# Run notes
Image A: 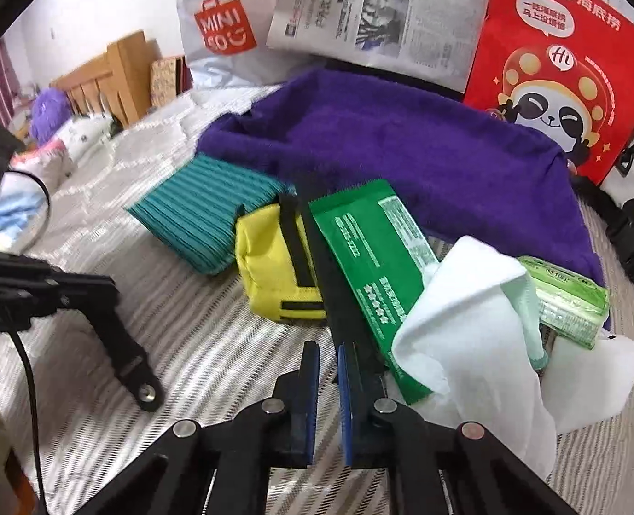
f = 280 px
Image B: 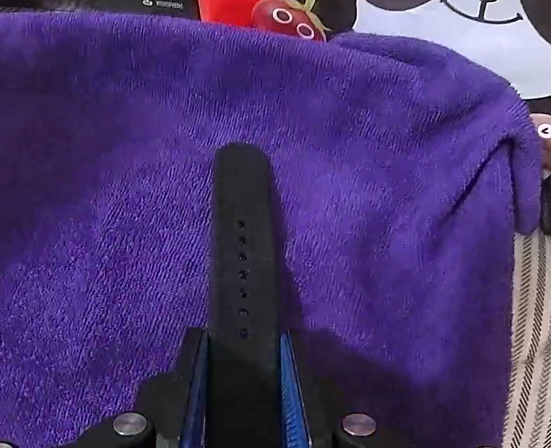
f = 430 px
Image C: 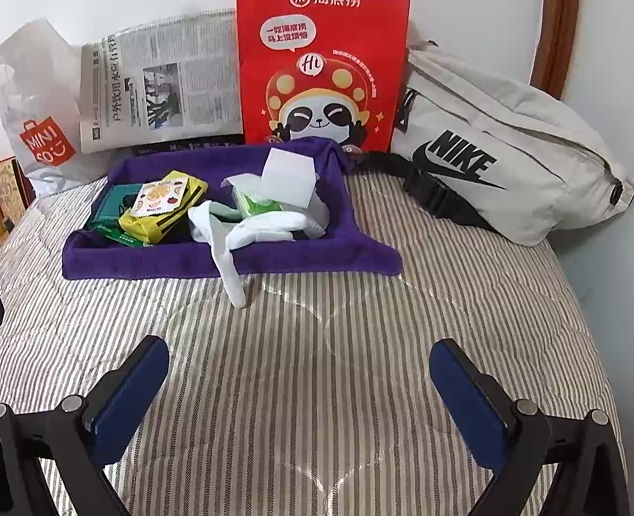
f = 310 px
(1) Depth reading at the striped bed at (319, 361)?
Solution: It's 255 mm away.
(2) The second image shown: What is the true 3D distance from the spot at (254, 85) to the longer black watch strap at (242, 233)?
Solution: It comes to 57 mm.
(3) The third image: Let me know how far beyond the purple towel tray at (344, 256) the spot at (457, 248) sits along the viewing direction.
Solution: Roughly 52 mm farther from the camera.
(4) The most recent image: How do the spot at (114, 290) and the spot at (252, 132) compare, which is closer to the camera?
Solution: the spot at (114, 290)
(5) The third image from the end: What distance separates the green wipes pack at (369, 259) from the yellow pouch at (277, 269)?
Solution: Around 51 mm, point to point.
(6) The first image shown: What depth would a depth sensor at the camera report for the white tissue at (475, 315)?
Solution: Maybe 90 mm.
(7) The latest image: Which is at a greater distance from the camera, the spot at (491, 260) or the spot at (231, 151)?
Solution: The spot at (231, 151), it's more distant.
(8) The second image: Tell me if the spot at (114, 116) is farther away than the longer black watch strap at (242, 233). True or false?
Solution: true
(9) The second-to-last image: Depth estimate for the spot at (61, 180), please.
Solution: I'd say 153 mm.
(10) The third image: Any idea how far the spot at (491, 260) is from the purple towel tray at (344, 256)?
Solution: They're about 200 mm apart.
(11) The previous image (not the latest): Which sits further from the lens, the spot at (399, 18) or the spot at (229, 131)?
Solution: The spot at (229, 131) is farther.
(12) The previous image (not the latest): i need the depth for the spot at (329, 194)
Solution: It's about 151 mm away.
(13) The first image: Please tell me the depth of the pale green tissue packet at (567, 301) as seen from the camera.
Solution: Roughly 102 mm.
